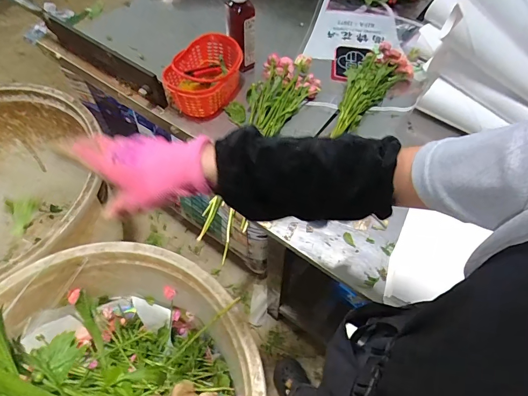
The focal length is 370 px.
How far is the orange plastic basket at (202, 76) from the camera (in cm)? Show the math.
Endpoints: (206, 33), (206, 119)
Real size: about 20.5 cm
Apparent size = 119 - 33 = 86 px
Distance = focal length * real size / apparent size = 370 * 20.5 / 86 = 88.2 cm
